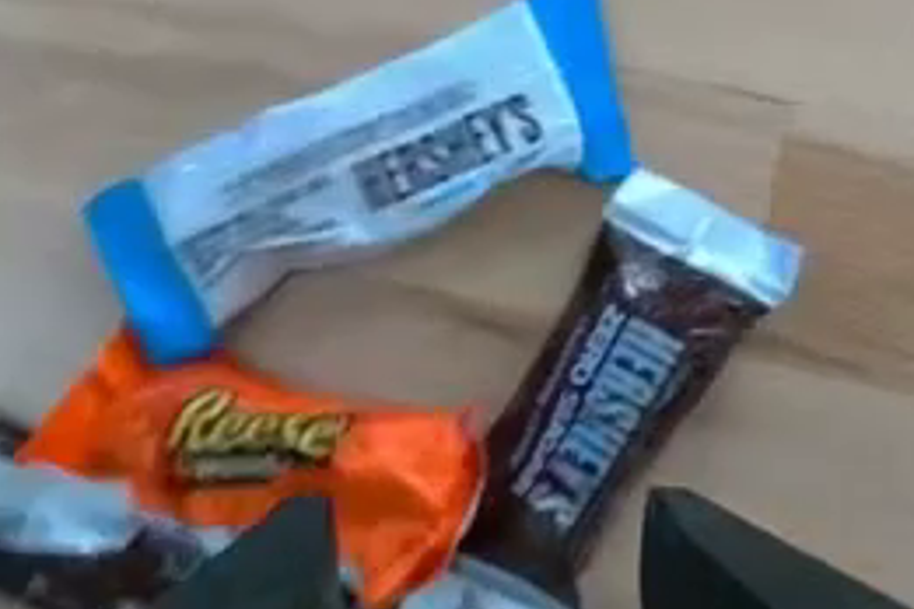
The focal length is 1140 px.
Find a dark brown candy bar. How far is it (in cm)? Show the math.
Location: (684, 274)
Edges: (527, 579), (720, 206)
Span in the image = √((720 − 527)² + (579 − 206)²) = 420 px
Physical span ≈ 7.1 cm
Depth = focal length × physical span ÷ span in the image = 1140 × 7.1 ÷ 420 = 19.3 cm
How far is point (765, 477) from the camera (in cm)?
19.3
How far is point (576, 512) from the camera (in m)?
0.190
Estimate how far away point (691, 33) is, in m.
0.197
